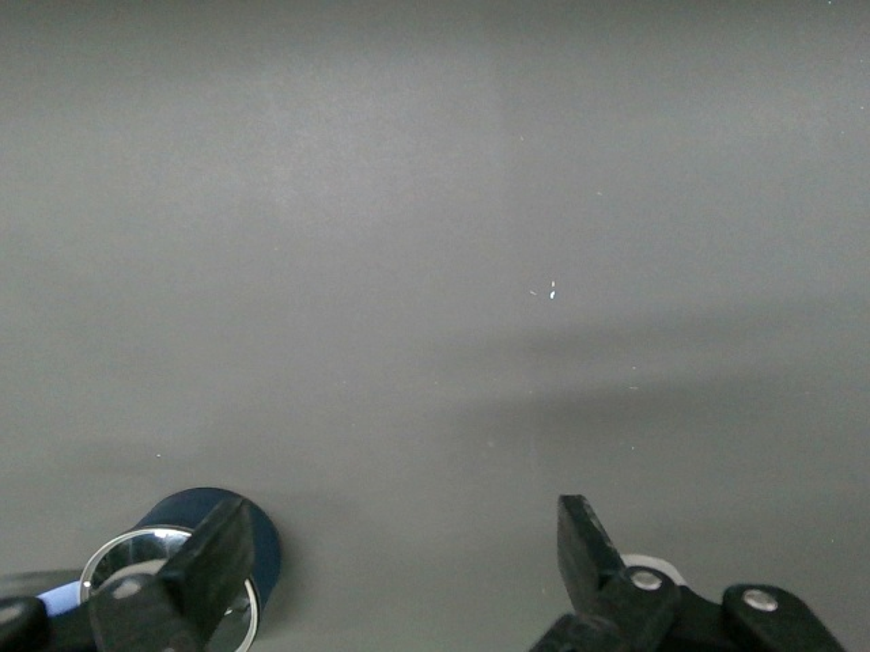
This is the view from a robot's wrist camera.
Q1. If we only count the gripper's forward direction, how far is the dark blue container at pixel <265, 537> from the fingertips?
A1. 36.9 cm in the pointing direction.

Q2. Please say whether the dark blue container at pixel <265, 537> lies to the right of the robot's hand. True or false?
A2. False.

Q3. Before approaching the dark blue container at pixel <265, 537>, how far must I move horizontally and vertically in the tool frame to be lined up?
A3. The gripper should go 17.2 cm to the left and 18.6 cm down.

